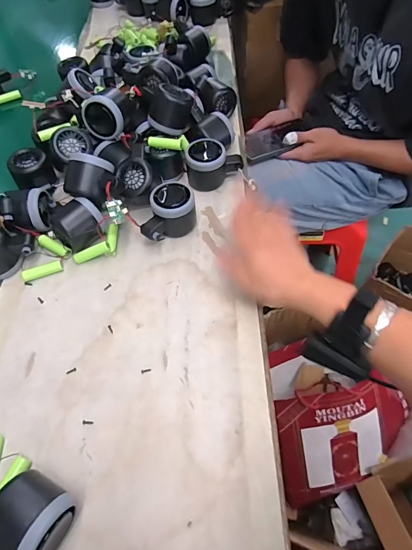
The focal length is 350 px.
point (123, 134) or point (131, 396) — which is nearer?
point (131, 396)

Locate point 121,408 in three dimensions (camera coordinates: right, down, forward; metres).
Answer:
(-0.088, 0.139, 0.368)

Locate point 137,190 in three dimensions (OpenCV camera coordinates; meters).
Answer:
(-0.096, -0.118, 0.492)

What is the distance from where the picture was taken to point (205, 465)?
33.3 cm

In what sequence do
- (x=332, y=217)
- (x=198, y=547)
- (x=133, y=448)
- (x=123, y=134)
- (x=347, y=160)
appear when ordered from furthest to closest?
(x=332, y=217)
(x=347, y=160)
(x=123, y=134)
(x=133, y=448)
(x=198, y=547)

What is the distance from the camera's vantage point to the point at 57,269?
46.1cm

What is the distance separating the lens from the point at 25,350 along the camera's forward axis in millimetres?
408

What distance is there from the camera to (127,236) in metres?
0.492

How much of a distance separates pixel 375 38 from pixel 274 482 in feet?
2.238

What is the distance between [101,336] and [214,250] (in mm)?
181

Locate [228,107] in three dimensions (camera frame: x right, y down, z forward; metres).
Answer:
(0.039, -0.294, 0.620)

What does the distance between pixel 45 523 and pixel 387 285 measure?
3.124 ft

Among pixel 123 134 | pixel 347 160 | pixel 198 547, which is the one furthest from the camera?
pixel 347 160

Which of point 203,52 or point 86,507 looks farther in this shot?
point 203,52

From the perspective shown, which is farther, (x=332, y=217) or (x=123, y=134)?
(x=332, y=217)

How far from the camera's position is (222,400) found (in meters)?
0.364

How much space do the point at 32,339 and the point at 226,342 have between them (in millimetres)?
228

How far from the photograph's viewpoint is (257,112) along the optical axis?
991mm

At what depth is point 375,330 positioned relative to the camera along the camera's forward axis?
334 mm

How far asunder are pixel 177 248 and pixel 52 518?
318mm

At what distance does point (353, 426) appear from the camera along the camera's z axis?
72.9 cm

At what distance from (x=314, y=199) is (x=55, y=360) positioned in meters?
0.556

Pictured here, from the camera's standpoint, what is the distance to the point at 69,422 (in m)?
0.361
